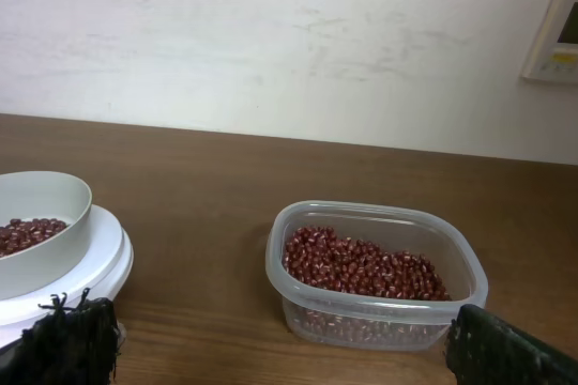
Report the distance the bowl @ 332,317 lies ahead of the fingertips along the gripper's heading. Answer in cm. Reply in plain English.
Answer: The bowl @ 332,317: 11.6 cm.
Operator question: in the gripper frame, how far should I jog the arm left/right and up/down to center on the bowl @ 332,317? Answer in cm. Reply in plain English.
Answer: Shift 3.1 cm right and 11.2 cm down.
